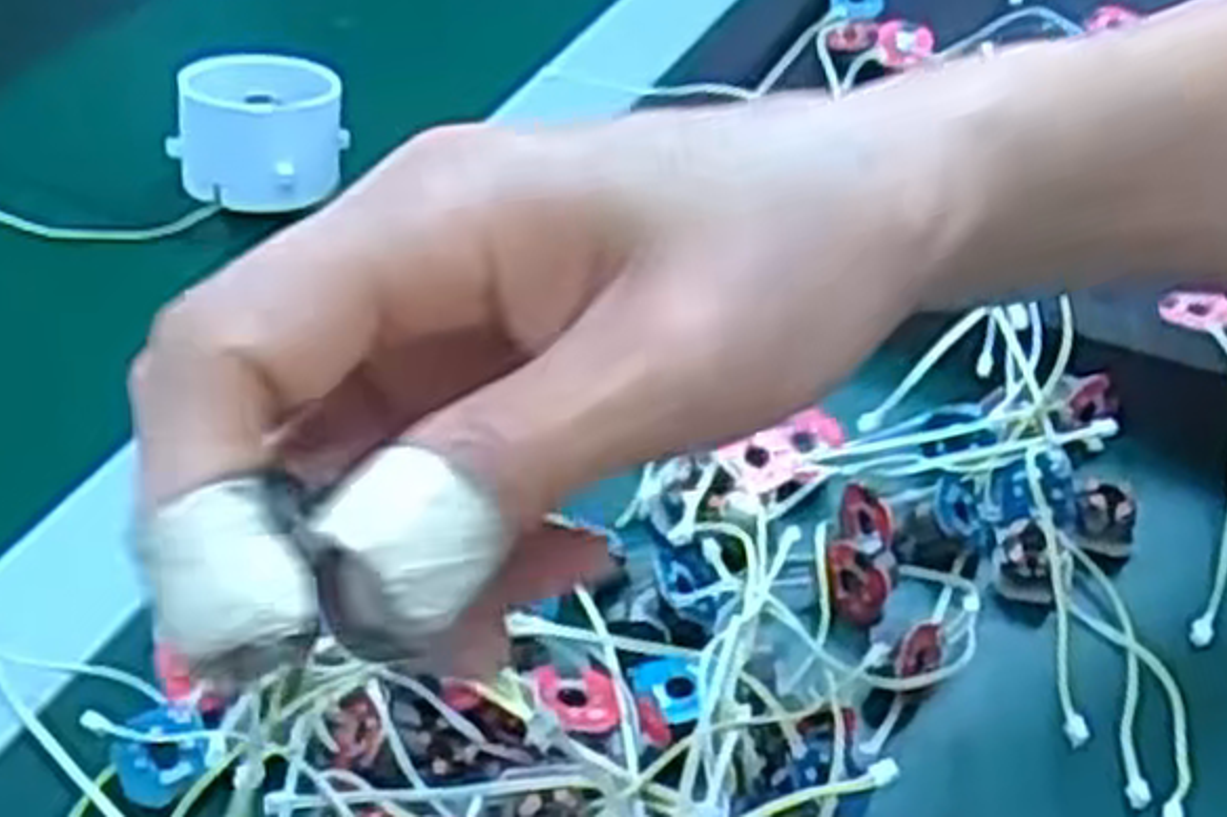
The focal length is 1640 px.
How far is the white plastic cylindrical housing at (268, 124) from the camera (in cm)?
53.1
